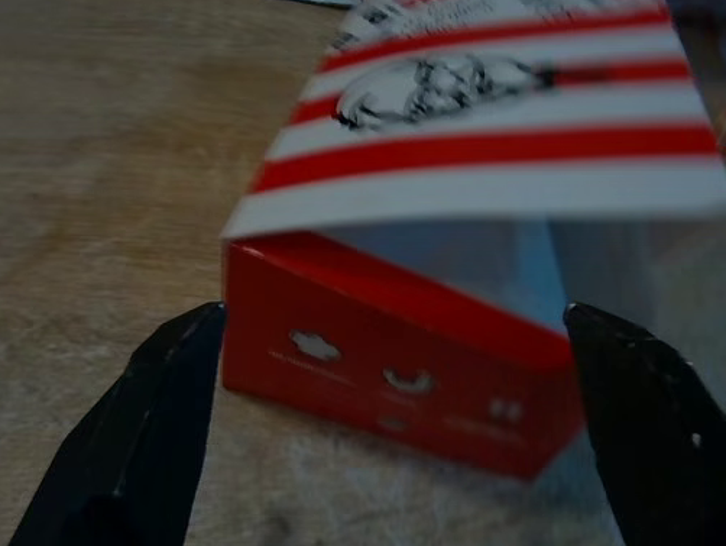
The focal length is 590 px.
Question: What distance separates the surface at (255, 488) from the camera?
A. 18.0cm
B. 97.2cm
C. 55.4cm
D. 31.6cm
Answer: A

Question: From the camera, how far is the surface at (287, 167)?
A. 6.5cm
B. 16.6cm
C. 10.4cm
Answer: B

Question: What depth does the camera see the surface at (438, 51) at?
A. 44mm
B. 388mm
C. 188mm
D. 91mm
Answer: C

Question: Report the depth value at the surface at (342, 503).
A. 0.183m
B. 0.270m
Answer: A

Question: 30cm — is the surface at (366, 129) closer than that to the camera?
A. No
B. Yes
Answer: B

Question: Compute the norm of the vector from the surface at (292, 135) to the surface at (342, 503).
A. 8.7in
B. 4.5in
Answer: B

